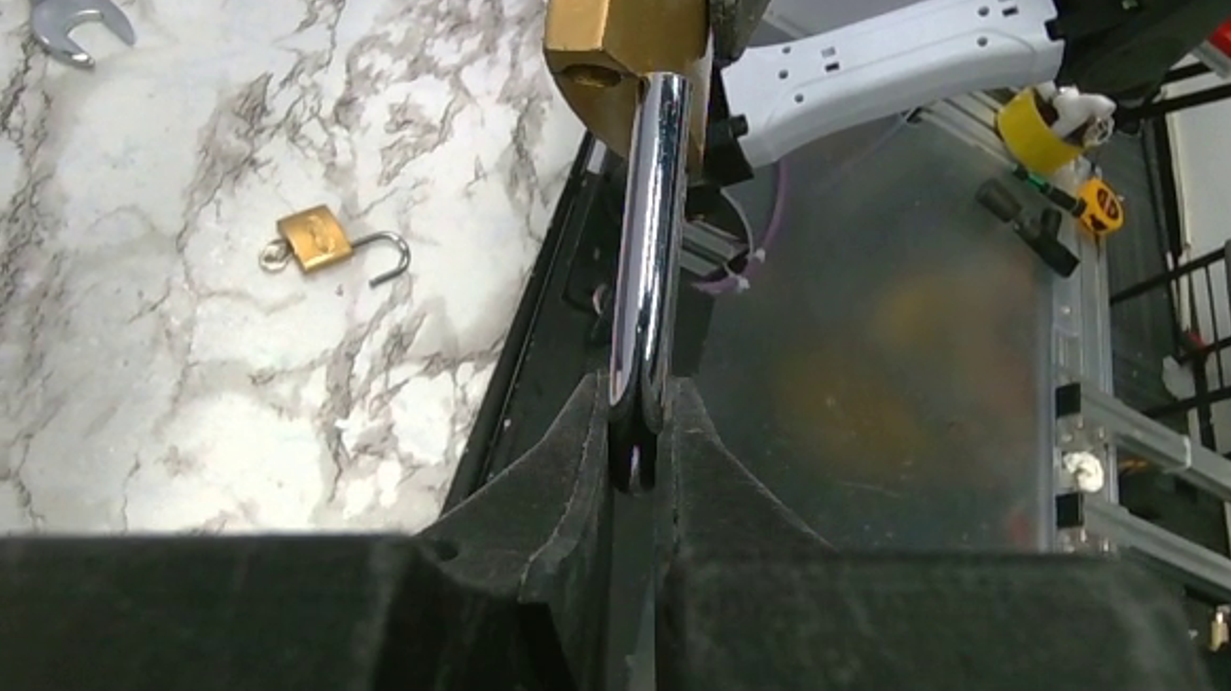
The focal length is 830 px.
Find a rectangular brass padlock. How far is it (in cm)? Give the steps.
Location: (316, 238)
Edges: (300, 212), (330, 263)
Span in the image = sqrt((330 - 300)**2 + (263 - 212)**2) = 59 px
Actual span ~ 3.7 cm
Distance = focal length * actual span / span in the image = 830 * 3.7 / 59 = 52.1 cm
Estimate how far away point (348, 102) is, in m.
0.559
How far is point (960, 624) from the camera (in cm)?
3.2
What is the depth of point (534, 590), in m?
0.051
